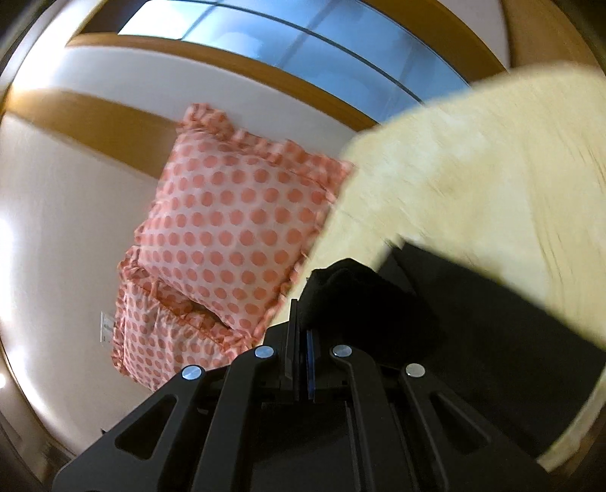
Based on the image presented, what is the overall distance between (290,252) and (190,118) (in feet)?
1.423

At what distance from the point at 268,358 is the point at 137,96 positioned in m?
0.785

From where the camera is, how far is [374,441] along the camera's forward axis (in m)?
0.040

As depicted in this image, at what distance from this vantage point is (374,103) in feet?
3.037

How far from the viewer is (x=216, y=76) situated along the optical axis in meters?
0.496

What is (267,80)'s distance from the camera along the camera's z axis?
0.527 m

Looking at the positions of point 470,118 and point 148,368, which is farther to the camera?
point 148,368

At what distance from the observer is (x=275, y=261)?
0.434 meters

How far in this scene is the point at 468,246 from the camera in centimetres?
12.2

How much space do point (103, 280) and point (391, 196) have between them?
2.774ft

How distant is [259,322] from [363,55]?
123.9 cm

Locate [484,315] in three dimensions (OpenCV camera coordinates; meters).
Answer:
(0.093, 0.035, 0.090)

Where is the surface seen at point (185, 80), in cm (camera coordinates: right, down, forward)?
(-33.6, -47.5, 48.0)

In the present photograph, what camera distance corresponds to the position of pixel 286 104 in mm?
555

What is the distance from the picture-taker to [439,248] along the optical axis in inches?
5.79

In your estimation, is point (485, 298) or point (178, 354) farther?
point (178, 354)

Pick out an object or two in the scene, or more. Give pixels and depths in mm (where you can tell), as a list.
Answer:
- wooden headboard (95, 125)
- pants (436, 314): 117 mm
- bed (474, 170): 134 mm

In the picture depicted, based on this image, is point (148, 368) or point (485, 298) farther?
point (148, 368)
